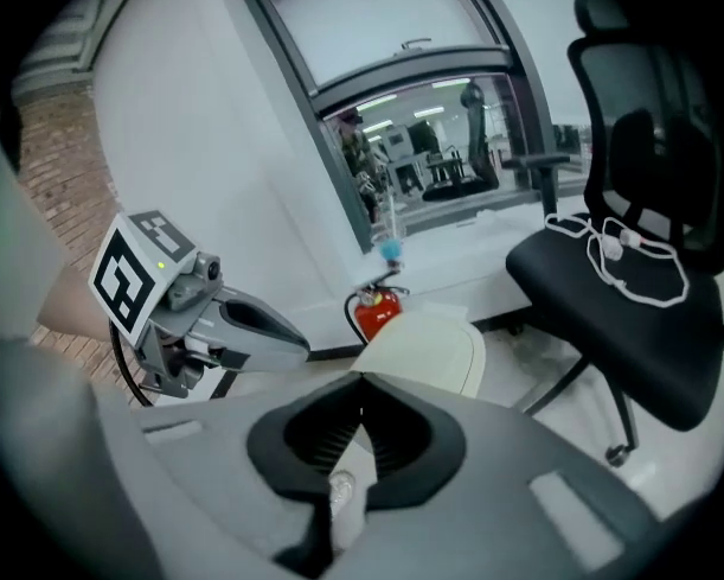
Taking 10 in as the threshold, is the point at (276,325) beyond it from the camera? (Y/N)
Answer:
N
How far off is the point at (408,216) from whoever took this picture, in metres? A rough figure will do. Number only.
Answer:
0.82
